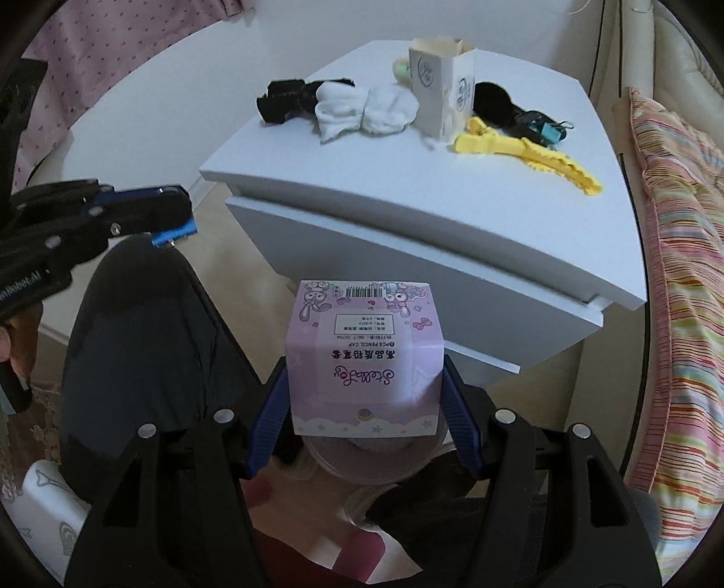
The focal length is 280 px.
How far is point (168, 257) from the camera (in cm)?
21.4
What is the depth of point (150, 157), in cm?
69.2
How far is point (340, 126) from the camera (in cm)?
16.7
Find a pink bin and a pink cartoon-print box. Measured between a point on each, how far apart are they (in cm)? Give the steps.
Pink bin: at (362, 457), depth ≈ 44.0 cm
Pink cartoon-print box: at (364, 351), depth ≈ 10.5 cm
Gap across the image ≈ 27.4 cm
Depth gap = 44.0 − 10.5 = 33.5 cm
Straight-line distance = √(gap across the image² + depth gap²) = √(27.4² + 33.5²) = 43.3 cm
